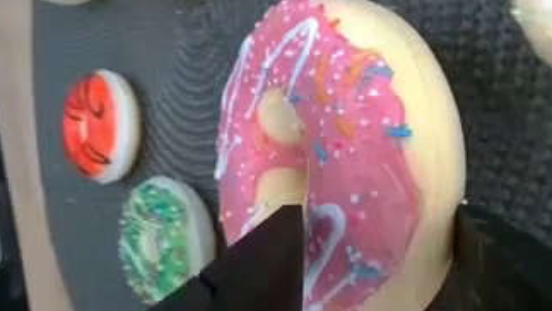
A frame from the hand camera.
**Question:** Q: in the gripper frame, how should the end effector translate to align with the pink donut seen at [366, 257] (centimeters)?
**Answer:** Left: 0.5 cm, then down: 0.3 cm.

